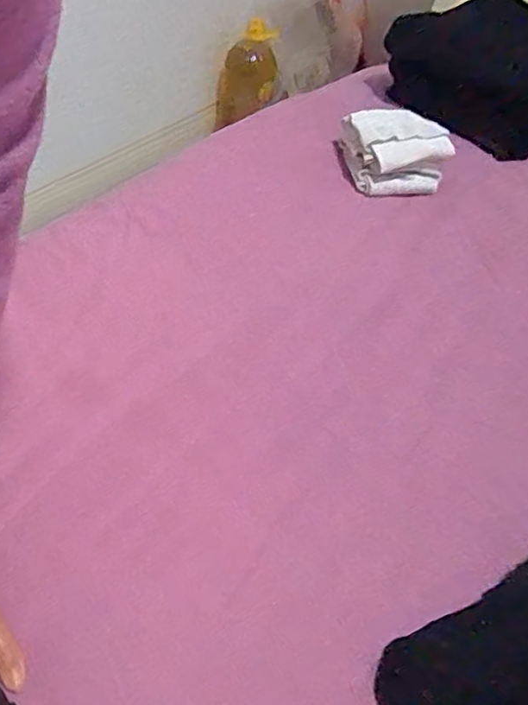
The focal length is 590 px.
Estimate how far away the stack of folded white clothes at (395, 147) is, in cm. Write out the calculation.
Edge pixels: (338, 150), (455, 150)
Real size ≈ 13.9 cm
Size in the image = 455 - 338 = 117 px
Distance from the camera = focal length * real size / size in the image = 590 * 13.9 / 117 = 70.1 cm
